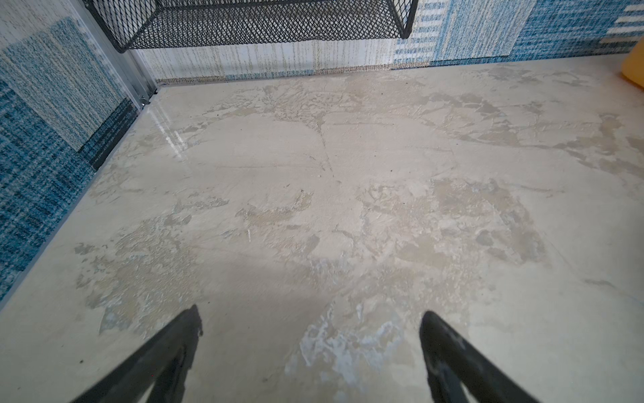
Where along the depth axis is the spot at [295, 234], counting from the camera? (in cm)
19.6
Where along the depth axis is the spot at [98, 314], counting from the camera? (in cm)
16.6
Where along the depth axis is the spot at [388, 364], counting from the camera? (in cm)
13.9
Where along the depth axis is the spot at [114, 160], counting from the camera? (in cm)
26.9
Where along the depth axis is the spot at [335, 97], counting from the camera? (in cm)
32.2
